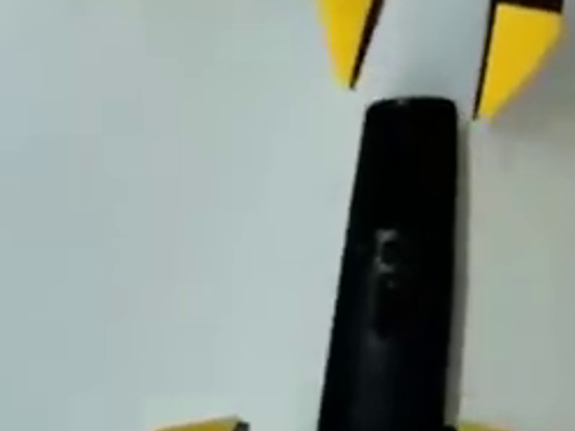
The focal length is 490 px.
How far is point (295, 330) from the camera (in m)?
0.169
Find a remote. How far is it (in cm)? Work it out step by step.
Location: (390, 307)
Opposite edges: (337, 301), (456, 318)
Size in the image = √((456 − 337)² + (318 − 301)²) = 120 px
Real size ≈ 4.0 cm
Distance from the camera = focal length × real size ÷ size in the image = 490 × 4.0 ÷ 120 = 16.3 cm
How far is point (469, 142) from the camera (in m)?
0.195
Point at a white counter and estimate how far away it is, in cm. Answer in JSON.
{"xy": [26, 276], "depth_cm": 20.9}
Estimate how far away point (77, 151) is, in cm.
24.8
